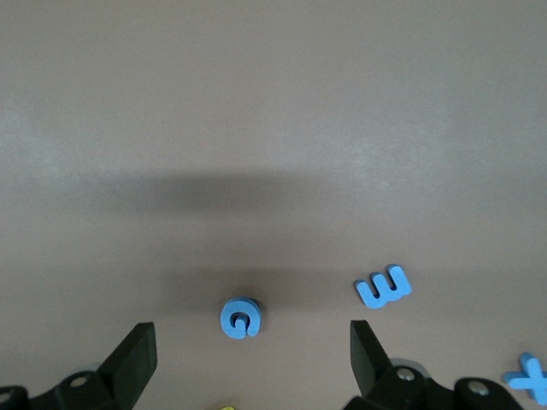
Input: Fingertips to the blue cross, what's the distance?
Output: 9.1 inches
